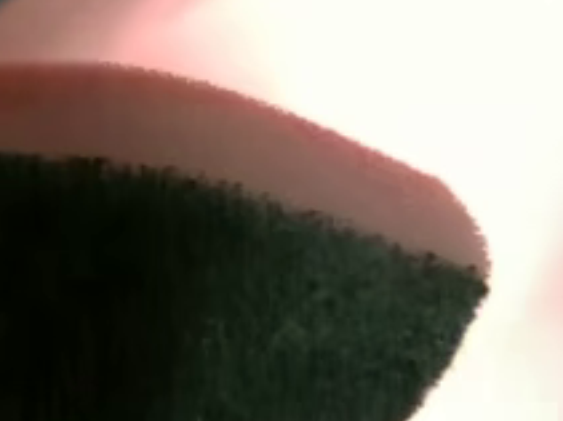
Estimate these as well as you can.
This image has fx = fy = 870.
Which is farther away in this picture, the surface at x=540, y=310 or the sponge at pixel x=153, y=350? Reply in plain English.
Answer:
Comparing the sponge at pixel x=153, y=350 and the surface at x=540, y=310, the more distant object is the surface at x=540, y=310.
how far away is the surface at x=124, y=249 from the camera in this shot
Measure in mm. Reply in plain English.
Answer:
The distance between the lens and the surface at x=124, y=249 is 65 millimeters.
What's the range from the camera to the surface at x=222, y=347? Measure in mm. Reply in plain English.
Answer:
The depth of the surface at x=222, y=347 is 68 millimeters.
